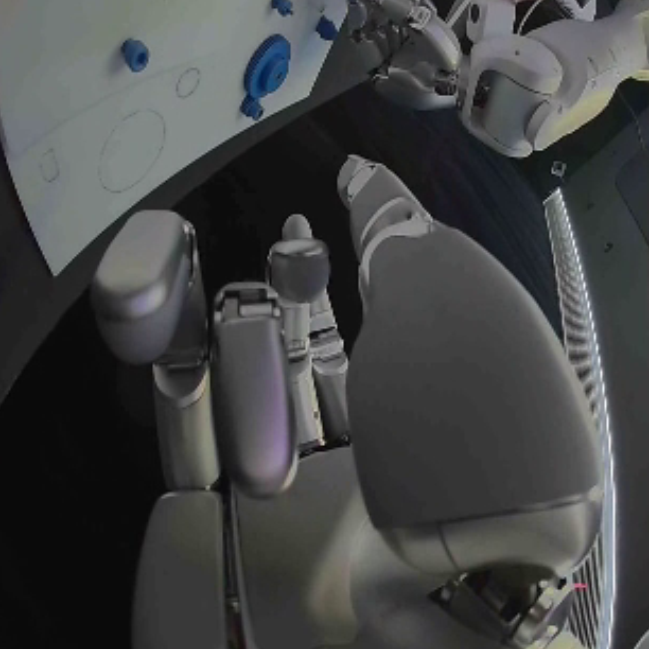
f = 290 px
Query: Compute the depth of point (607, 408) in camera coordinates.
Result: Approximately 98.9 centimetres
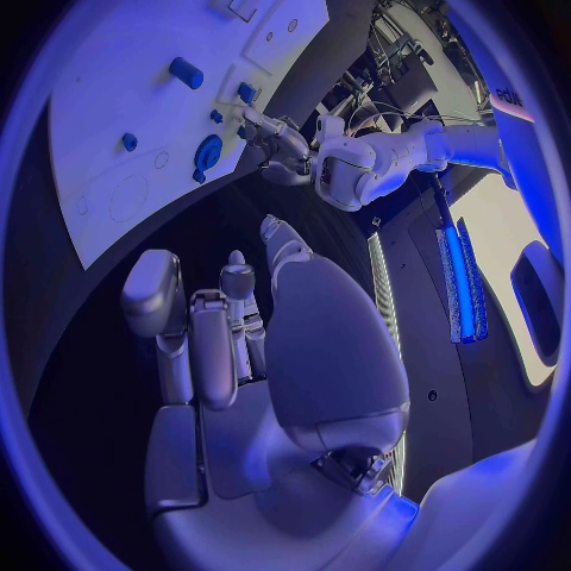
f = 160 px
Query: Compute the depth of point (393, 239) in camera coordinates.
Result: Approximately 216.3 centimetres
